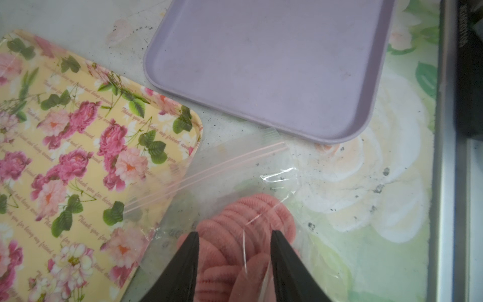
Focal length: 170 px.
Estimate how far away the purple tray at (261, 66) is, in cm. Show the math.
True span ~ 22.4 cm
Opposite edges: (144, 72), (381, 72)
Apparent span = 381 - 144 = 237 px
Depth = focal length * true span / apparent span = 170 * 22.4 / 237 = 16.1 cm
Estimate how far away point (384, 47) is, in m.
0.151
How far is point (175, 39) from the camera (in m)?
0.194
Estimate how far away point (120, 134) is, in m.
0.173
